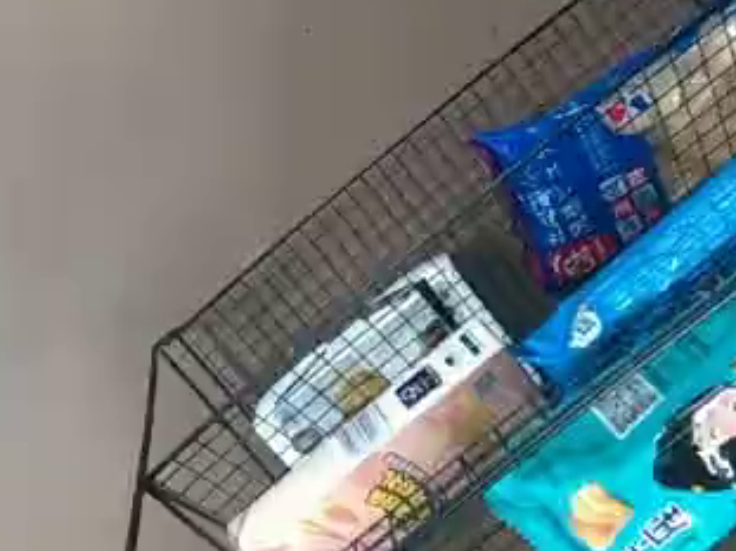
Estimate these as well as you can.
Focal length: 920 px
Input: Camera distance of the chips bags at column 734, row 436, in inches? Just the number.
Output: 8.7
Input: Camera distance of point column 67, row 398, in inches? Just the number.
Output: 24.3
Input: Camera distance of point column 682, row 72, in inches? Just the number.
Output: 21.4
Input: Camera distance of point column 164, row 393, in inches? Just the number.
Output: 24.2
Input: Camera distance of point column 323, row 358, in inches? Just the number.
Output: 22.3
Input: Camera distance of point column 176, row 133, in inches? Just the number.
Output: 23.8
